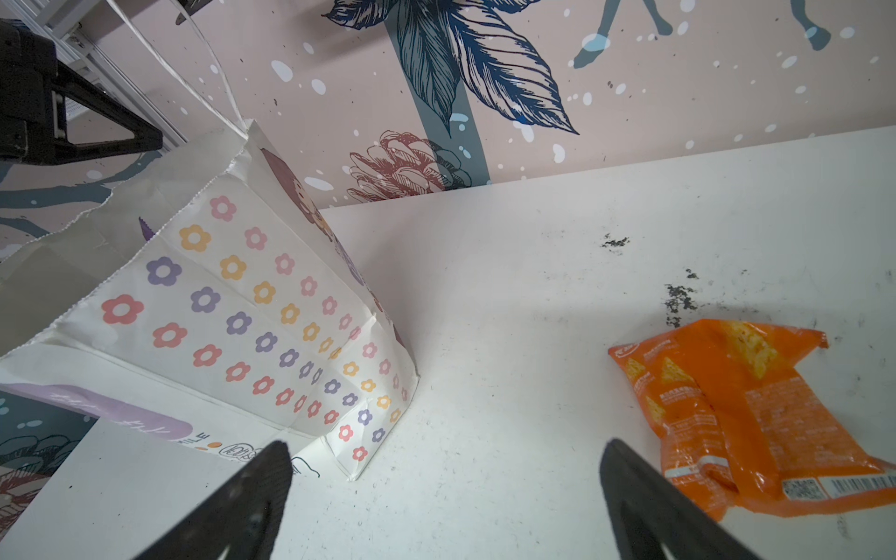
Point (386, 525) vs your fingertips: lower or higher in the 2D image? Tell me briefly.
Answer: Point (386, 525) is lower in the 2D image.
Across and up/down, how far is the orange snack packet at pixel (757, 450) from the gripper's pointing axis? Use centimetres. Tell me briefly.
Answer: Go 18 cm right and 8 cm down.
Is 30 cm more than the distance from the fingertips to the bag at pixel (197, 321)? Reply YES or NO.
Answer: YES
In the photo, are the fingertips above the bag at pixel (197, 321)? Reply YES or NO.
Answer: NO.
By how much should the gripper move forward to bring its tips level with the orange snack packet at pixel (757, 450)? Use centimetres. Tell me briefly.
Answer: That'd be 6 cm.
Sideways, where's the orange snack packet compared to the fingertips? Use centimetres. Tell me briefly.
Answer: It's 18 cm right.
